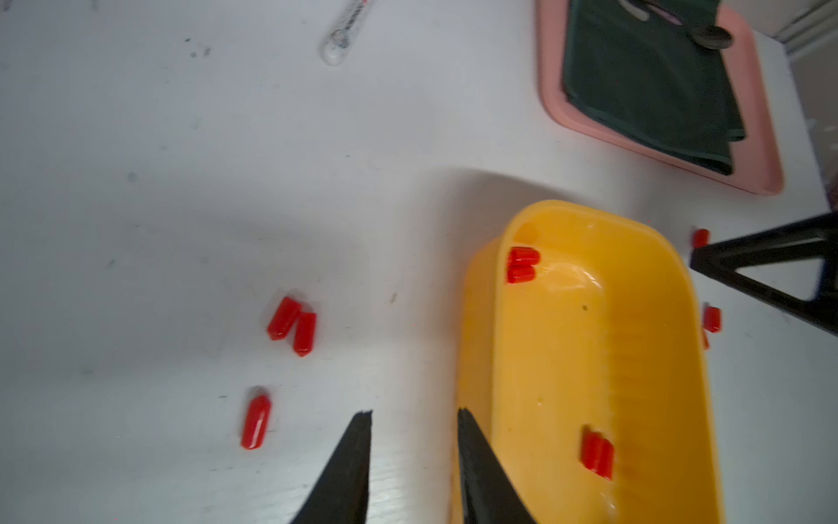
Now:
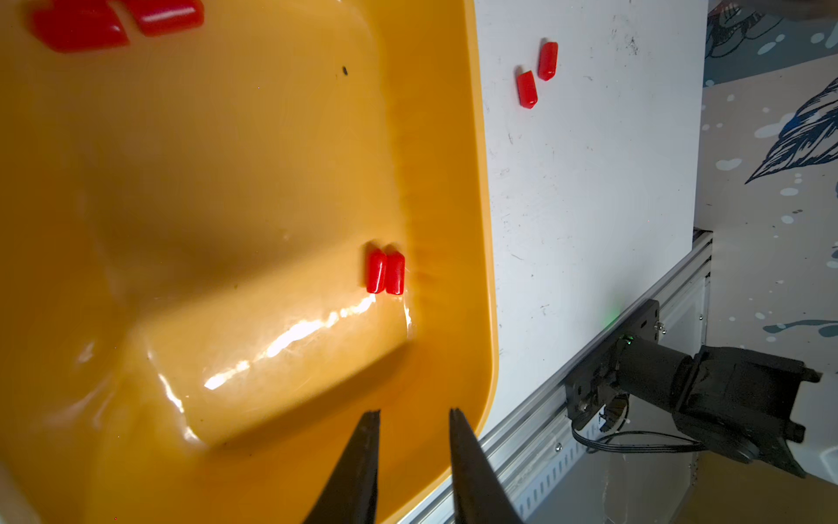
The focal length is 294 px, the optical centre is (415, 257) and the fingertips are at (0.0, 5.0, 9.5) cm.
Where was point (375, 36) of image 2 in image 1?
[605, 293]
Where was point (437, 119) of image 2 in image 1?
[661, 355]
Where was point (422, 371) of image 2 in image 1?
out of view
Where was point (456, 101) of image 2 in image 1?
[683, 351]
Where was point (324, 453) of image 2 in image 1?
out of view
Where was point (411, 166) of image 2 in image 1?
[626, 376]
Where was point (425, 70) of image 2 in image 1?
[652, 325]
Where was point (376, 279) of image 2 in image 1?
[593, 457]
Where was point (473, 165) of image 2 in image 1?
[700, 395]
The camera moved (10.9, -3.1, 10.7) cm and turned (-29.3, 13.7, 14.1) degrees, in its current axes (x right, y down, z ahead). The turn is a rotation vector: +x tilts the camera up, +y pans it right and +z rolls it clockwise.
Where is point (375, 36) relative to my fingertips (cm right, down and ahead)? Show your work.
Same point in image 1: (605, 293)
Lens distortion: small
Corrected for the turn = (605, 293) rotated by (29.3, -13.7, -14.1) degrees = (515, 102)
Disparity in x = 515 - 375 = 140 px
Pixels from centre = 515 - 415 = 100 px
Depth = (focal length * move right - pixels from centre * move ahead) / disparity = (294 * 10.9 - 100 * 10.7) / 140 = (3204.6 - 1070) / 140 = 2134.6 / 140 = 15.2 cm
Right of the camera ≈ -2.1 cm
Down from the camera ≈ -10.7 cm
Offset = (right, down, depth) - fingertips = (-2.1, -10.7, 15.2) - (0.0, 5.0, 9.5) = (-2.1, -15.7, 5.7) cm
Would closing now pinch that exact spot? no
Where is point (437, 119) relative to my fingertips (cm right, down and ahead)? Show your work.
Same point in image 1: (661, 355)
Lens distortion: small
Corrected for the turn = (661, 355) rotated by (29.3, -13.7, -14.1) degrees = (558, 152)
Disparity in x = 558 - 437 = 121 px
Pixels from centre = 558 - 415 = 143 px
Depth = (focal length * move right - pixels from centre * move ahead) / disparity = (294 * 10.9 - 143 * 10.7) / 121 = (3204.6 - 1530.1) / 121 = 1674.5 / 121 = 13.8 cm
Right of the camera ≈ 1.1 cm
Down from the camera ≈ -6.0 cm
Offset = (right, down, depth) - fingertips = (1.1, -6.0, 13.8) - (0.0, 5.0, 9.5) = (1.1, -11.0, 4.3) cm
Would closing now pinch that exact spot? no
